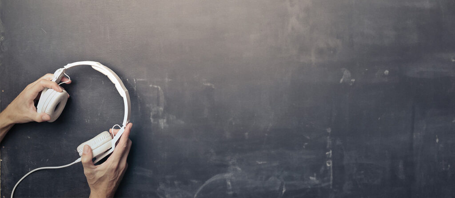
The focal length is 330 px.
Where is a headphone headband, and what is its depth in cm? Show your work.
Location: (111, 78)
Opposite edges: (69, 64), (130, 102)
Size in the image = √((130 − 69)² + (102 − 64)²) = 72 px
Physical size ≈ 13.9 cm
Depth = focal length × physical size / size in the image = 330 × 13.9 / 72 = 63.7 cm
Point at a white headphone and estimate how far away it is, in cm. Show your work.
Location: (61, 98)
Opposite edges: (53, 73), (117, 139)
Size in the image = √((117 − 53)² + (139 − 73)²) = 92 px
Physical size ≈ 17.6 cm
Depth = focal length × physical size / size in the image = 330 × 17.6 / 92 = 63.1 cm
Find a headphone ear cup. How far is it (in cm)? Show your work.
Location: (97, 144)
Opposite edges: (77, 152), (112, 138)
Size in the image = √((112 − 77)² + (152 − 138)²) = 38 px
Physical size ≈ 7.0 cm
Depth = focal length × physical size / size in the image = 330 × 7.0 / 38 = 60.8 cm
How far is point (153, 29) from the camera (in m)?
0.69
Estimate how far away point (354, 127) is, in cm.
73.1
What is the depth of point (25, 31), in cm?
69.1
